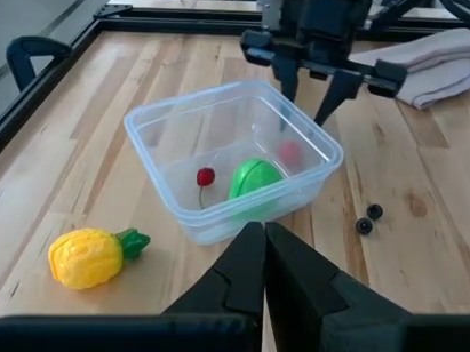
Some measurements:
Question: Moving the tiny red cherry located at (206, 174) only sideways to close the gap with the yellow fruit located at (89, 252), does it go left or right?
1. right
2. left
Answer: 2

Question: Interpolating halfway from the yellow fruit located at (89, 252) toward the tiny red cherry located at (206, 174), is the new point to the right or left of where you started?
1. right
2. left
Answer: 1

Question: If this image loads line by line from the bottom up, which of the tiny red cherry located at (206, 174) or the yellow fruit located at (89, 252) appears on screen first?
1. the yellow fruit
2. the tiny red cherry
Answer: 1

